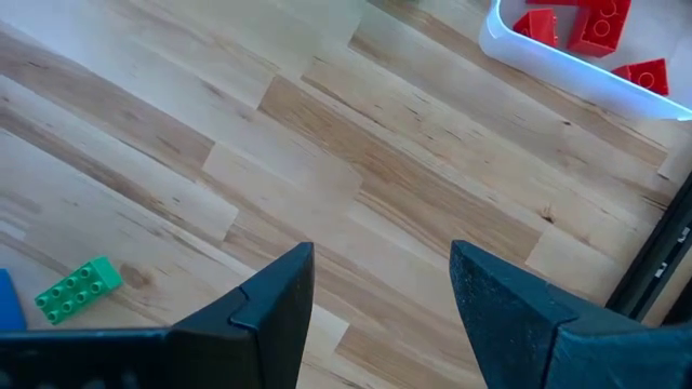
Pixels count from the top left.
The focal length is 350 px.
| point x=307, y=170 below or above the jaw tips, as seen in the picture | above |
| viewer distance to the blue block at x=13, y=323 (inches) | 13.1 |
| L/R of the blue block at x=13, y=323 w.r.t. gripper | left |
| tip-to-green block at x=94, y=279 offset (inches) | 9.7 to the left / 5.0 down / 6.8 forward |
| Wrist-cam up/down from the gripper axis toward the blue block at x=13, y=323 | down |
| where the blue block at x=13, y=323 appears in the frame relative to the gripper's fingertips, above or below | below |
